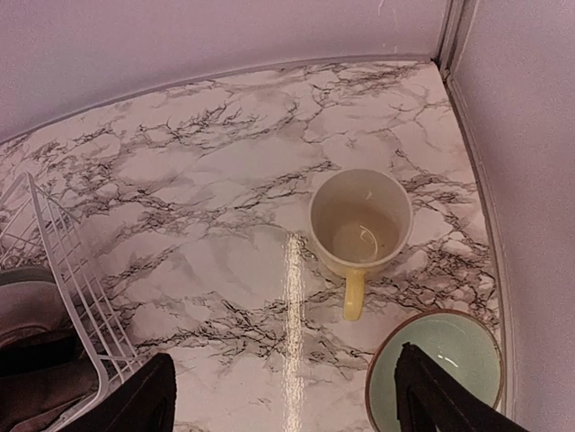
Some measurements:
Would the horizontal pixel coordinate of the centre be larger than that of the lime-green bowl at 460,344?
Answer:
no
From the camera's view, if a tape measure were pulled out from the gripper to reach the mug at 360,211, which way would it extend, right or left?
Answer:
right
